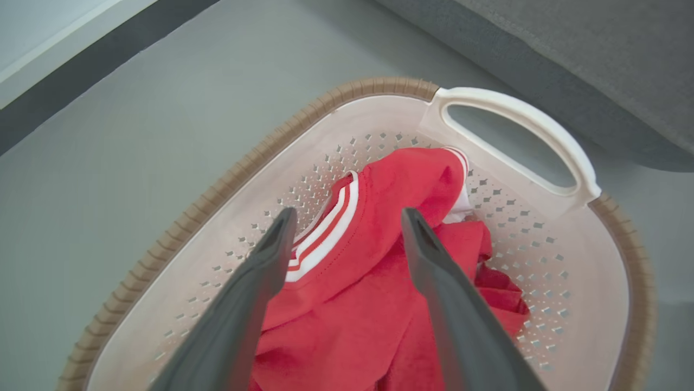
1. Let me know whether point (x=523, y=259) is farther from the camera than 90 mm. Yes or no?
Yes.
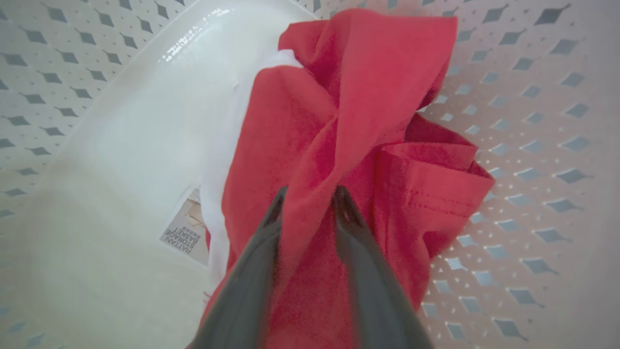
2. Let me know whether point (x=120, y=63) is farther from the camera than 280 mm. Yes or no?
No.
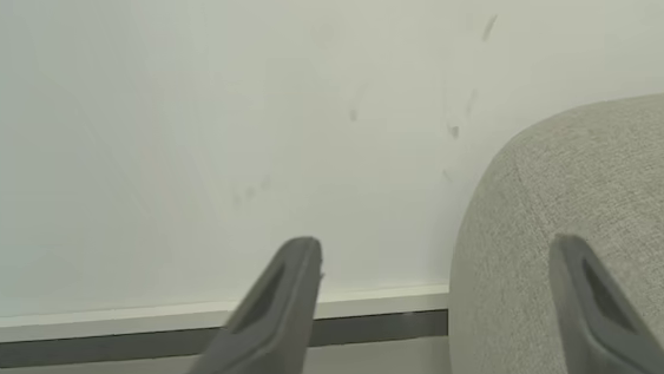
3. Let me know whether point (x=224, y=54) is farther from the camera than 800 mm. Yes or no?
No.
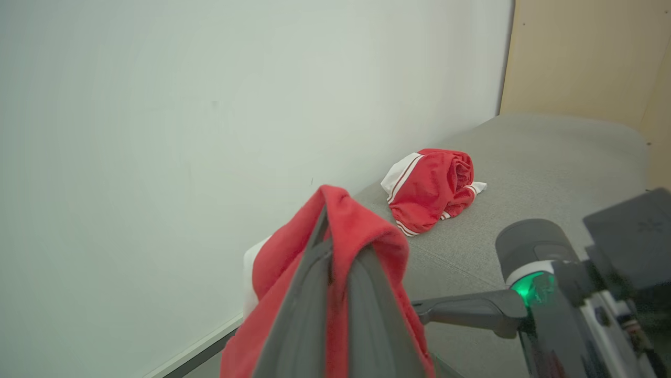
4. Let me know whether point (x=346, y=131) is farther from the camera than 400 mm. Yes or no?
Yes.
